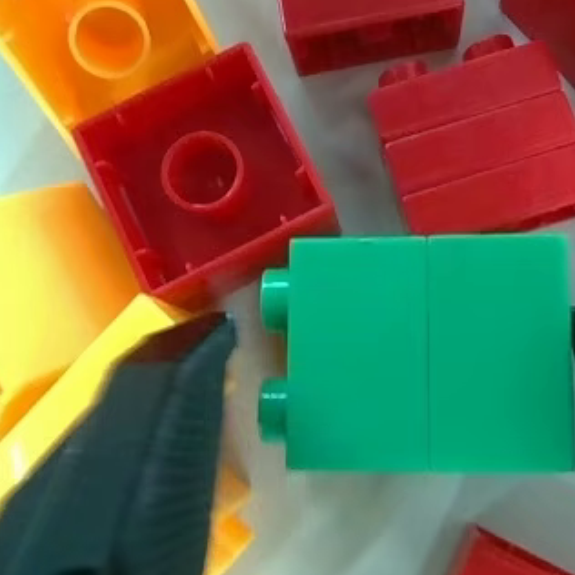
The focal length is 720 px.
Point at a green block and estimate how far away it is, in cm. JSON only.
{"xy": [423, 355], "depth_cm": 9.7}
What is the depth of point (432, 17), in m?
0.120
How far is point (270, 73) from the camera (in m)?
0.133
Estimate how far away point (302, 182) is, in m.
0.112
